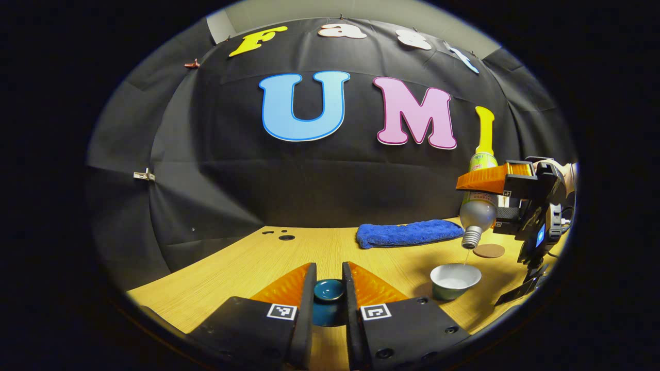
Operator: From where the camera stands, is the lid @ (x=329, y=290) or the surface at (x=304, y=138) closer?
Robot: lid @ (x=329, y=290)
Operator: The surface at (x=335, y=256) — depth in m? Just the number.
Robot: 0.369
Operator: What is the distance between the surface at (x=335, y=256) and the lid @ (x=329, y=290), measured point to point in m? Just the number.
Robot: 0.289
